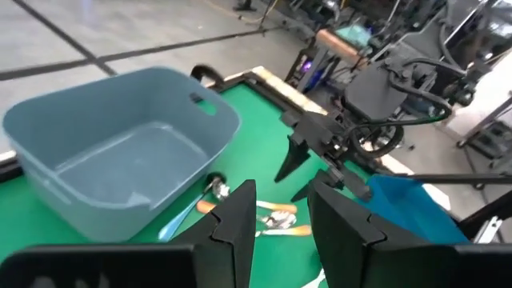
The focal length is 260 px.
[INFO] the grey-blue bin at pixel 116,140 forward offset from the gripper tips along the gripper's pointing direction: 0.309m
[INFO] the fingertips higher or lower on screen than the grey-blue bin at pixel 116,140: lower
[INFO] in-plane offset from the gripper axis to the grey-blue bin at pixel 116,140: 0.248m to the left, then 0.081m down
